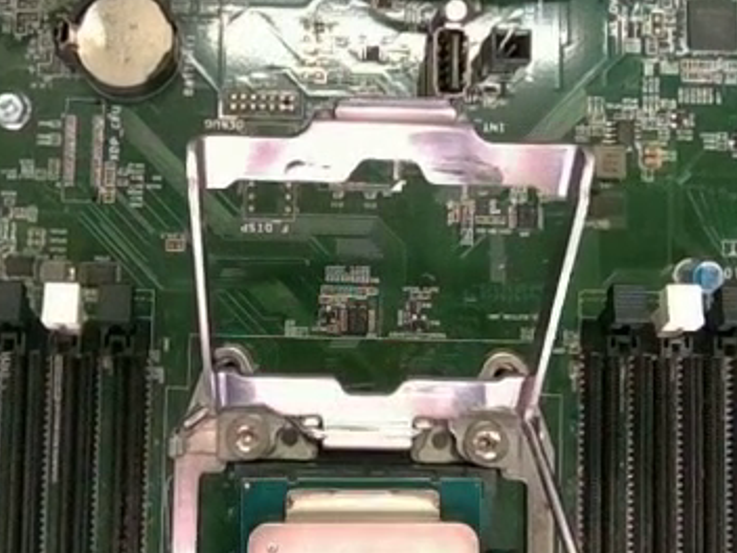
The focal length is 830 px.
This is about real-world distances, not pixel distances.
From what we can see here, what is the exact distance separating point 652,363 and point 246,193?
0.088 m

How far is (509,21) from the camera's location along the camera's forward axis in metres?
0.174

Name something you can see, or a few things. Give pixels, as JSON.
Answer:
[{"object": "cpu cover", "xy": [275, 162]}]

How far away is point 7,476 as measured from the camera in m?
0.160

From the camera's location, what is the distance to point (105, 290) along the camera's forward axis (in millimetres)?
148

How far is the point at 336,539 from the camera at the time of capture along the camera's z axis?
15.0 centimetres

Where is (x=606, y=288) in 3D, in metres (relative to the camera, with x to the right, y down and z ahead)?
(0.048, 0.002, 0.173)

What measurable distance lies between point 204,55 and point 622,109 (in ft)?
0.288

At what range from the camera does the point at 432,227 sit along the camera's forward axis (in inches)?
6.75

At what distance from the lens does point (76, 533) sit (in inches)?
6.36

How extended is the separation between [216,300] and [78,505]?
49 millimetres

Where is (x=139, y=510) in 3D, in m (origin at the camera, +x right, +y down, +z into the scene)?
(-0.045, 0.046, 0.163)

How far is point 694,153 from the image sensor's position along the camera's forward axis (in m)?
0.176

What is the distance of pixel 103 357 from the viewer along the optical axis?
16.1cm
